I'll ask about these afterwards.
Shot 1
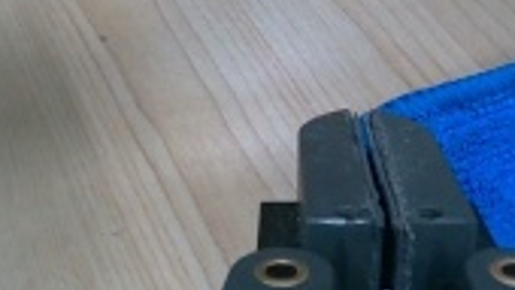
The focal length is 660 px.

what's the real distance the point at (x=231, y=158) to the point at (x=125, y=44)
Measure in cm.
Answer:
Roughly 5.3 centimeters
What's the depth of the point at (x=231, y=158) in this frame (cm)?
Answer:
Roughly 17.4 centimeters
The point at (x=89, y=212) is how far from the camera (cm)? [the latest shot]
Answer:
Roughly 16.9 centimeters
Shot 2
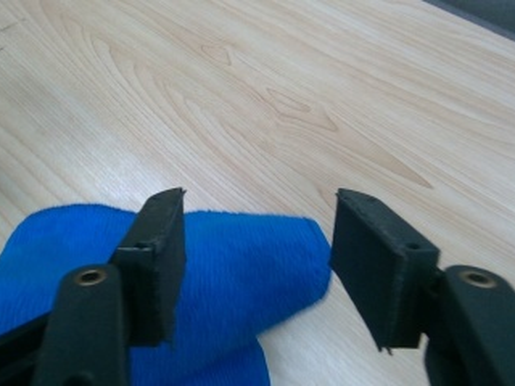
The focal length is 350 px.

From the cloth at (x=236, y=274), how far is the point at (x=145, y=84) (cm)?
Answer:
Roughly 18.2 centimeters
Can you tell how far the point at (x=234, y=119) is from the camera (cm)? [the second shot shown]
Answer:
Roughly 24.8 centimeters
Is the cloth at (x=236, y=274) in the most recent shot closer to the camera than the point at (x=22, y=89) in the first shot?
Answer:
Yes
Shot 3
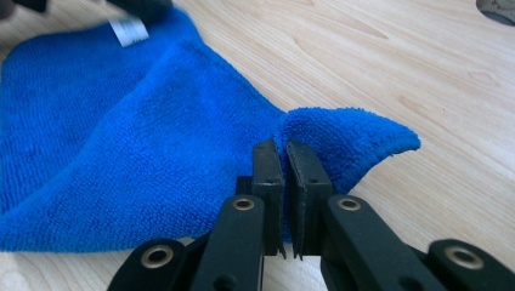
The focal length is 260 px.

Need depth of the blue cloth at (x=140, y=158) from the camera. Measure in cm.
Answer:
Roughly 13.7 centimeters
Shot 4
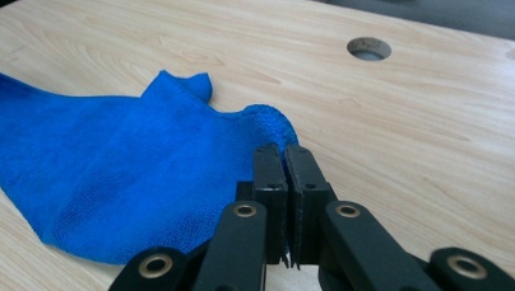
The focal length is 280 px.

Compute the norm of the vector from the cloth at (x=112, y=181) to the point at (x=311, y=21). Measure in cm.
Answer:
Roughly 30.6 centimeters
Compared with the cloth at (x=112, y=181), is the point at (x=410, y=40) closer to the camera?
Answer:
No
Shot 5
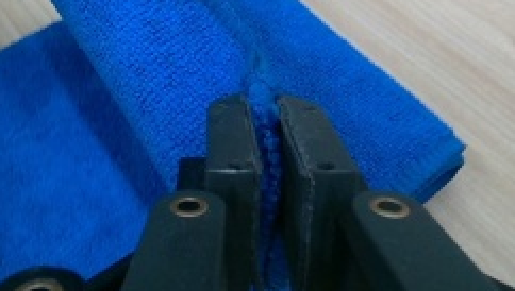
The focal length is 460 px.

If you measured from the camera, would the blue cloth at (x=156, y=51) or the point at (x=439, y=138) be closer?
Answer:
The blue cloth at (x=156, y=51)
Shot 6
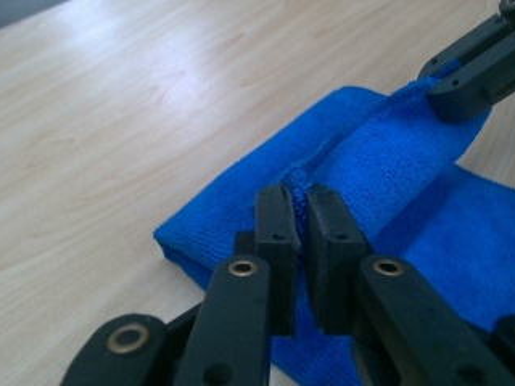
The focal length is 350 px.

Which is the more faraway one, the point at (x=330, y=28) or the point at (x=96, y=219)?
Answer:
The point at (x=330, y=28)
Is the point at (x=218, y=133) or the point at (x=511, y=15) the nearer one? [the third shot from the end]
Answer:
The point at (x=218, y=133)
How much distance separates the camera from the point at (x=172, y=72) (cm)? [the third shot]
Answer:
Roughly 17.6 centimeters
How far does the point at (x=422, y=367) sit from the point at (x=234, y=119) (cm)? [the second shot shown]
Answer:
Roughly 18.4 centimeters
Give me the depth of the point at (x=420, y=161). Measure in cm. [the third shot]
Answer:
Roughly 15.7 centimeters
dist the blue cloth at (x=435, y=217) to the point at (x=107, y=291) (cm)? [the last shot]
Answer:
Roughly 17.1 centimeters
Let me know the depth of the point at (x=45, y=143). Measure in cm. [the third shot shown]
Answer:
Roughly 15.2 centimeters
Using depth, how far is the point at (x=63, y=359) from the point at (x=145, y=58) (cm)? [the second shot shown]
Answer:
Roughly 26.6 centimeters
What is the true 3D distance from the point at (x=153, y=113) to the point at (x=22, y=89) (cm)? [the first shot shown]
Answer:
Roughly 4.0 centimeters
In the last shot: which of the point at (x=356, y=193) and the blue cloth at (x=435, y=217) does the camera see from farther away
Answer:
The blue cloth at (x=435, y=217)
